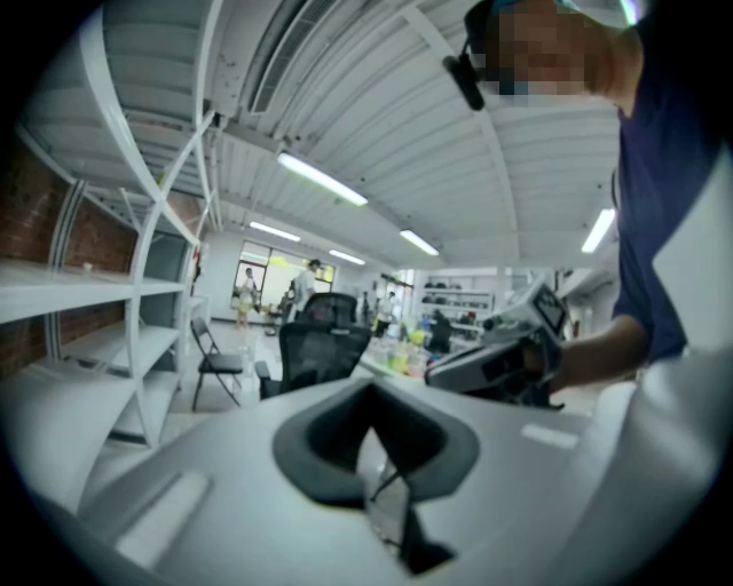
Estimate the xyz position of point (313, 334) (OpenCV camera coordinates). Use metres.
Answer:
(-0.249, 0.189, 0.755)

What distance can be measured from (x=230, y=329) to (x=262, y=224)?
2.632 meters

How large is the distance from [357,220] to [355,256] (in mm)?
1514

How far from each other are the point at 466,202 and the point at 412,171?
3.294 feet

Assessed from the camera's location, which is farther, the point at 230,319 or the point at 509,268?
the point at 230,319

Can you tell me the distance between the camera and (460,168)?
1.660 m

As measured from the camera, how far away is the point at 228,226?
3942 mm

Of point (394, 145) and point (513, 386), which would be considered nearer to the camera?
point (513, 386)

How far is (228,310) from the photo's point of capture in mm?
4071

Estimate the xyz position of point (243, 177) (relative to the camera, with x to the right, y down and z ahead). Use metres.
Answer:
(-2.086, -1.943, 2.199)

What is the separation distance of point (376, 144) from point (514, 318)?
219.4 cm

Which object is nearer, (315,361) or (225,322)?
(315,361)

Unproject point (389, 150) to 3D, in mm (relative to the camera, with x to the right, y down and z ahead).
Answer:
(251, -1631, 1625)

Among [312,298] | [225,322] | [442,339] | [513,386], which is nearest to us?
[513,386]

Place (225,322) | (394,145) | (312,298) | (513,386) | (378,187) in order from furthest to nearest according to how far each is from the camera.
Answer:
(225,322) → (378,187) → (394,145) → (312,298) → (513,386)

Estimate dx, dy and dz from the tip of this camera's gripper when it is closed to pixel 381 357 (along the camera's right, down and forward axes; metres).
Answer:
(0.081, 0.353, 0.939)

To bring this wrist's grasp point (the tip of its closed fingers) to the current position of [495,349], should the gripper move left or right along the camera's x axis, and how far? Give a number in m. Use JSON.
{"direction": "right", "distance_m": 0.115}

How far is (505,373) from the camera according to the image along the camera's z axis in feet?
0.427

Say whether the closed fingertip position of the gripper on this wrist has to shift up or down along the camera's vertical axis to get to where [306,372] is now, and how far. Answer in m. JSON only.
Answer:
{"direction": "down", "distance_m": 0.355}

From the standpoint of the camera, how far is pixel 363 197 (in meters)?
2.039

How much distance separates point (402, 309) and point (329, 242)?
2.573m

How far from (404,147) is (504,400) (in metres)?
2.240

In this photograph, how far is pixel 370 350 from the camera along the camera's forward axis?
113.2cm

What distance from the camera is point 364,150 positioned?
5.478 ft

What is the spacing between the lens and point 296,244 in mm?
4957

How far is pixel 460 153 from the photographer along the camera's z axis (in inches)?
57.14

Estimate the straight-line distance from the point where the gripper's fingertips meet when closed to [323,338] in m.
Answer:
0.730
